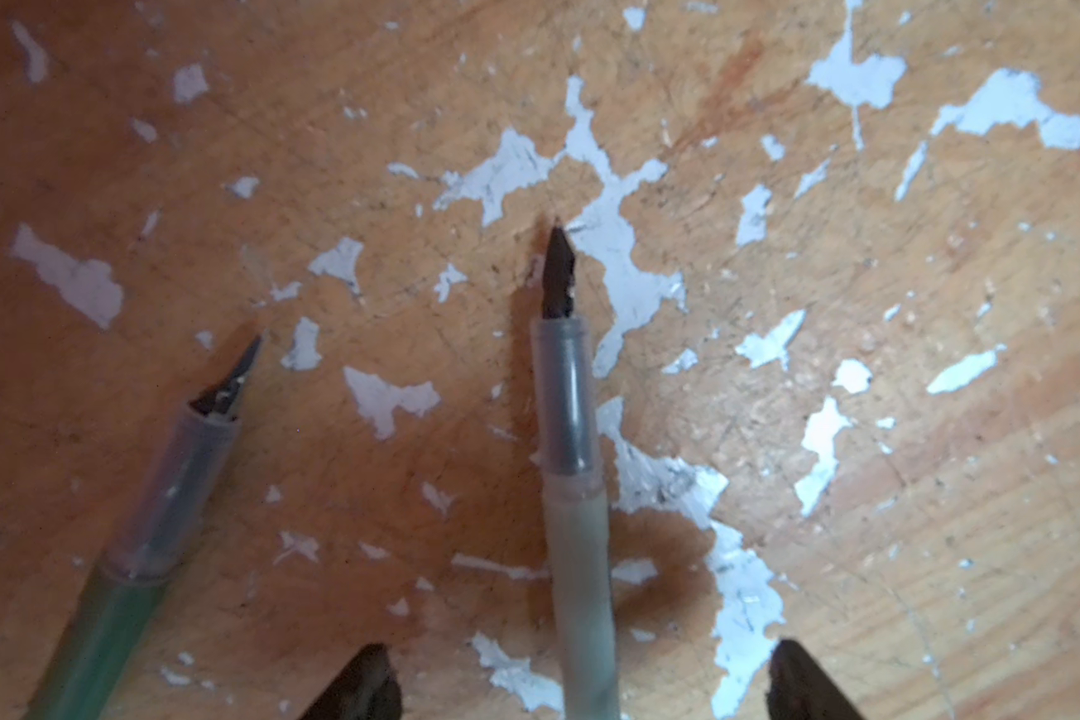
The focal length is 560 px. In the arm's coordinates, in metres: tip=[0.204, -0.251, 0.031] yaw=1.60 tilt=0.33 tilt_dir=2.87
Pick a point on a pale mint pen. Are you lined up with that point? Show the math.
Pale mint pen: pixel (583, 564)
Where the gripper would land: (566, 639)
Gap right in the image ≈ 0.002 m
Gap up in the image ≈ 0.014 m
Image right, in the arm's axes = (cos(yaw), sin(yaw)) = (cos(1.60), sin(1.60)) = (-0.029, 1.000)
Image up, in the arm's axes = (-sin(yaw), cos(yaw)) = (-1.000, -0.029)
Move = gap right · image right + gap up · image up = 0.002 · (-0.029, 1.000) + 0.014 · (-1.000, -0.029) = (-0.014, 0.002) m
Goal = tip + move = (0.204, -0.251) + (-0.014, 0.002) = (0.190, -0.249) m
Distance to move = √((-0.014)² + 0.002²) = 0.014 m
Lined up (within 0.02 m)? 0.014 < 0.02, so yes
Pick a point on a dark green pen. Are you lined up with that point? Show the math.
Dark green pen: pixel (112, 606)
Where the gripper would land: (566, 639)
Gap right in the image ≈ -0.078 m
Gap up in the image ≈ 0.011 m
Image right, in the arm's axes = (cos(yaw), sin(yaw)) = (cos(1.60), sin(1.60)) = (-0.029, 1.000)
Image up, in the arm's axes = (-sin(yaw), cos(yaw)) = (-1.000, -0.029)
Move = gap right · image right + gap up · image up = -0.078 · (-0.029, 1.000) + 0.011 · (-1.000, -0.029) = (-0.009, -0.078) m
Goal = tip + move = (0.204, -0.251) + (-0.009, -0.078) = (0.195, -0.329) m
Distance to move = √((-0.009)² + (-0.078)²) = 0.079 m
Lined up (within 0.02 m)? 0.079 ≥ 0.02, so no
